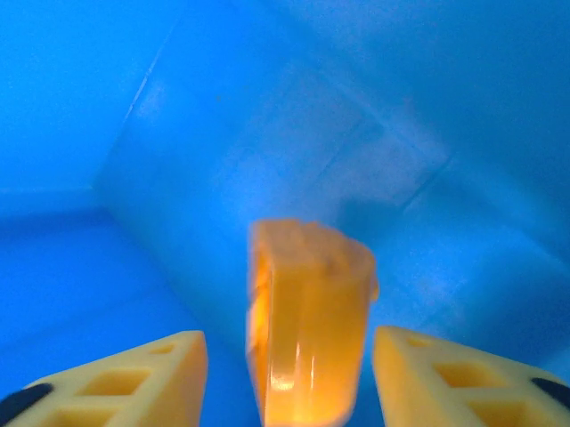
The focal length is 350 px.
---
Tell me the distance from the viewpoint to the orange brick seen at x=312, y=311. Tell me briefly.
Approximately 9.0 centimetres.
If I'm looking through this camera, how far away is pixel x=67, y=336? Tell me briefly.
Roughly 13.9 centimetres.
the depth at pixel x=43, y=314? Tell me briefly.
Around 14.0 centimetres.
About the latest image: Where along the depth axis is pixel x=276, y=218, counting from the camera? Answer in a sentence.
That's 15.2 centimetres.
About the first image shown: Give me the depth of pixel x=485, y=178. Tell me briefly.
About 11.8 centimetres.
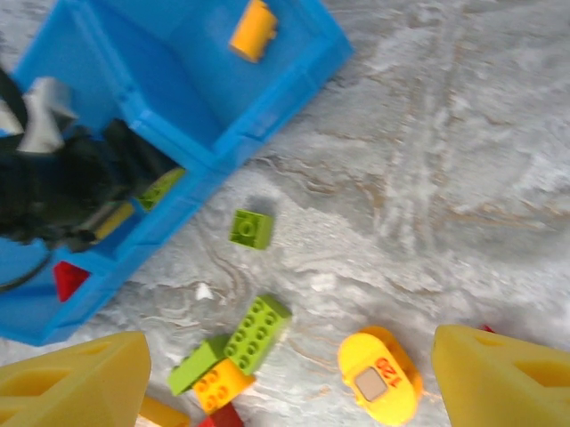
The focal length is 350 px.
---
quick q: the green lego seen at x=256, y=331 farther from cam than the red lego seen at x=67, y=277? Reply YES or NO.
NO
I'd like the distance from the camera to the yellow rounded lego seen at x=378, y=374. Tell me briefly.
23.7 centimetres or so.
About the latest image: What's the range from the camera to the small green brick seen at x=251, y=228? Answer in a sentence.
It's 31.3 centimetres away.
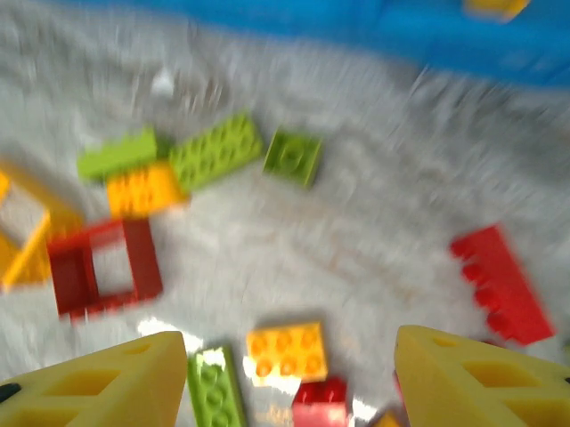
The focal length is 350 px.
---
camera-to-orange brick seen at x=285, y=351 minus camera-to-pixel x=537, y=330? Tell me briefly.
Approximately 3.8 centimetres.
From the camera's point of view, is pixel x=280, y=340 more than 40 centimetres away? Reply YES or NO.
NO
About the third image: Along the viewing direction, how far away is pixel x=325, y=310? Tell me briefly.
23.3 centimetres.
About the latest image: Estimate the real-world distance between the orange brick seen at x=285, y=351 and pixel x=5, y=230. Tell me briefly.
Roughly 26.0 centimetres in a straight line.
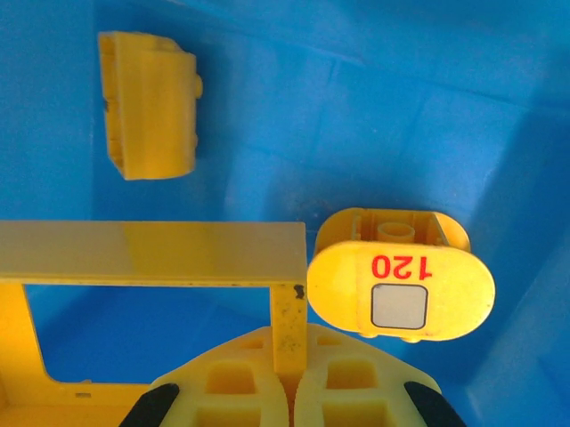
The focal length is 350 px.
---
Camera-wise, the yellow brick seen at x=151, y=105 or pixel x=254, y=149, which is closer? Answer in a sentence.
It looks like the yellow brick seen at x=151, y=105 is nearer.
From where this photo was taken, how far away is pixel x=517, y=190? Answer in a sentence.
I'd say 13.1 centimetres.
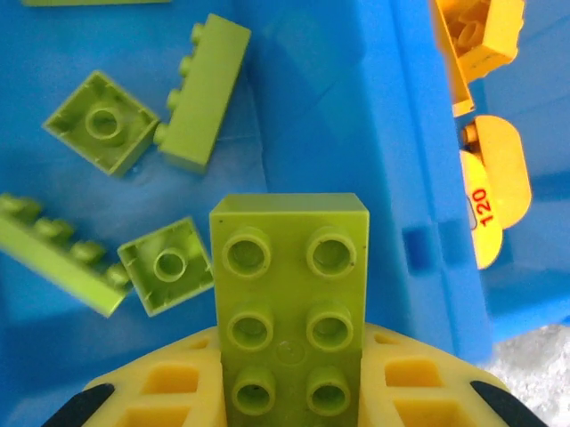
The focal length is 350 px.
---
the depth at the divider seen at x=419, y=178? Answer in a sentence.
The divider seen at x=419, y=178 sits about 8.7 centimetres away.
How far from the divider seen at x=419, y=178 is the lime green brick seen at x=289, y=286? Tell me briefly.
Looks like 4.4 centimetres.
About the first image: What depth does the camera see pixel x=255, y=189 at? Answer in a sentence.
The camera is 15.5 centimetres from pixel x=255, y=189.
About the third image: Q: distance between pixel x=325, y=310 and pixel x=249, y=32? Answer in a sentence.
The distance is about 19.9 centimetres.
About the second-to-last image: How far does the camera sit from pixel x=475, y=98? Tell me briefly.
12.3 centimetres from the camera.
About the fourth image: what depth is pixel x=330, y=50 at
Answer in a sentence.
It's roughly 12.8 centimetres from the lens.
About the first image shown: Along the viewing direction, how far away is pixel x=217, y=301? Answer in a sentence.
It's about 17.0 centimetres away.
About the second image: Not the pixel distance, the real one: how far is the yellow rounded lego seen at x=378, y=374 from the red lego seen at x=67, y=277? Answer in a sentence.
The distance is about 32.0 centimetres.
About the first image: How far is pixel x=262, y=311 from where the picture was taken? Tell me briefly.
Looks like 9.8 centimetres.
